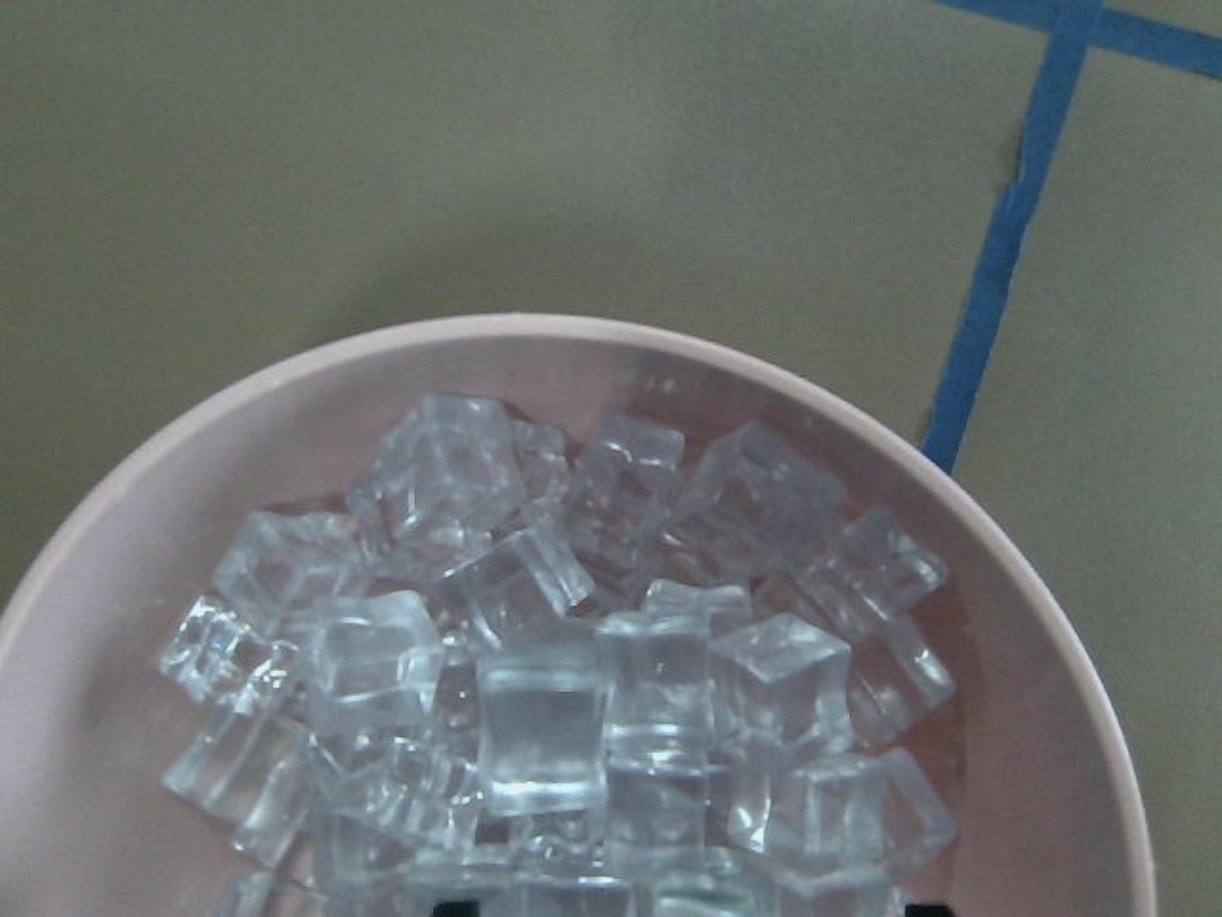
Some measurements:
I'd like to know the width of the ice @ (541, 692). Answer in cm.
2.2 cm
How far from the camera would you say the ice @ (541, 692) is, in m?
0.162 m
